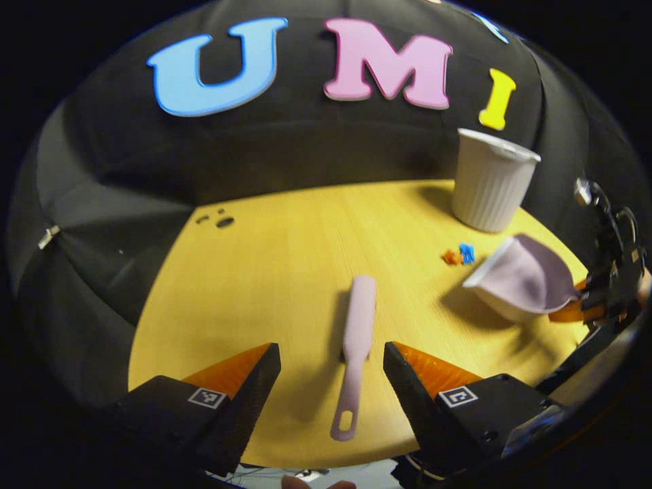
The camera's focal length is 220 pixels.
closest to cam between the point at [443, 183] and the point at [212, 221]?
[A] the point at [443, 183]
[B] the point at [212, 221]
B
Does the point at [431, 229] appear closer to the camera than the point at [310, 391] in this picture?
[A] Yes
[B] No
B
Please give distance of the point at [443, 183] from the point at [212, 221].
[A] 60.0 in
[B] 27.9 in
B
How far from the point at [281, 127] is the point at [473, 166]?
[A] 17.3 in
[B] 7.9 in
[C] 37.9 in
A
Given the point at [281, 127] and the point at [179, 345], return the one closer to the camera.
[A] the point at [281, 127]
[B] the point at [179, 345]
B
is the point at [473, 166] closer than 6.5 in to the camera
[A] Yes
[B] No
B
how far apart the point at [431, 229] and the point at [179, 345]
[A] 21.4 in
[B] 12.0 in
A
